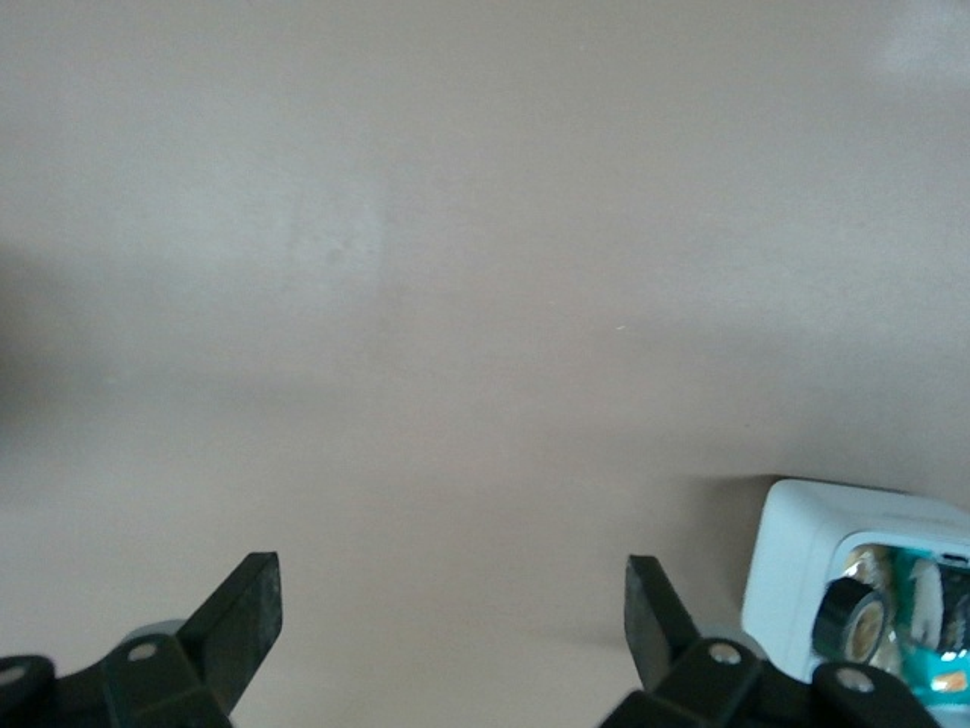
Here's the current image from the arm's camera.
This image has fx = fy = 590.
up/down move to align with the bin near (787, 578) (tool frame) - Down: 105 mm.
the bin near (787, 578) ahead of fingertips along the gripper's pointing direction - 237 mm.
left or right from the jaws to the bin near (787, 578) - Right.
